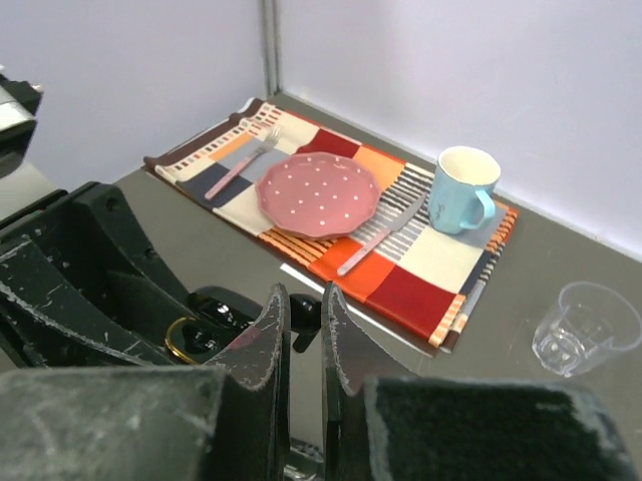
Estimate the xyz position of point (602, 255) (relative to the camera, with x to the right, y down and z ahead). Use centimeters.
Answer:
(42.7, 1.7, 59.0)

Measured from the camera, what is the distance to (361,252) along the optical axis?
56.0 cm

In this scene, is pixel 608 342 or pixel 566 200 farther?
pixel 566 200

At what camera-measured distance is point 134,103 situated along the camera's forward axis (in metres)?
0.662

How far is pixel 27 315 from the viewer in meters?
0.170

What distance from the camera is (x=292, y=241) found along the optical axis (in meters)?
0.574

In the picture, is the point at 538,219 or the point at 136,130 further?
the point at 136,130

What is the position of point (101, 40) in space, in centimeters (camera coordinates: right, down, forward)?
(-32.3, -30.0, 57.3)

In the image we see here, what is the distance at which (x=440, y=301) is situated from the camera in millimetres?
511

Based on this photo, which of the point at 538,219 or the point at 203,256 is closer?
the point at 203,256

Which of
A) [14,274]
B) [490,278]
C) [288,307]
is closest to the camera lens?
[288,307]

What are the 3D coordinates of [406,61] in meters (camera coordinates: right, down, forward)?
(0.149, -0.316, 0.678)

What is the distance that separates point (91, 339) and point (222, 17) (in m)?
0.712

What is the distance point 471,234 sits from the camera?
23.37 inches

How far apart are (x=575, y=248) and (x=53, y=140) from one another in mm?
811

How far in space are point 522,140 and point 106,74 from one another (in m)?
0.663

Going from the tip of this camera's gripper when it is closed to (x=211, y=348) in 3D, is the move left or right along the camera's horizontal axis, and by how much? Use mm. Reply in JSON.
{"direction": "left", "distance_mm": 51}

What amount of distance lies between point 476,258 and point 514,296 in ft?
0.233

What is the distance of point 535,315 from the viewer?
51.3 centimetres

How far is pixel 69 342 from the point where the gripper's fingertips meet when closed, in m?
0.128

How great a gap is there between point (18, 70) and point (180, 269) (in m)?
0.334

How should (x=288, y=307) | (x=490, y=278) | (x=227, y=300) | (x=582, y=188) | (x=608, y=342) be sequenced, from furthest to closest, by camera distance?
(x=582, y=188) > (x=490, y=278) > (x=608, y=342) > (x=227, y=300) > (x=288, y=307)

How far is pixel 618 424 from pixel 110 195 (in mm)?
534

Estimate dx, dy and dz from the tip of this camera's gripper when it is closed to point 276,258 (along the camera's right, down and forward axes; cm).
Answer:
(-5.9, 0.0, 41.1)

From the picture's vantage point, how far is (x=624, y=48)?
0.483 m

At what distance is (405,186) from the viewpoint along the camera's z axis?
2.185ft

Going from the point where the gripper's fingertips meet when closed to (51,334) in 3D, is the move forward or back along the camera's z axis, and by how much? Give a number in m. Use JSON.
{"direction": "forward", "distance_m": 0.033}
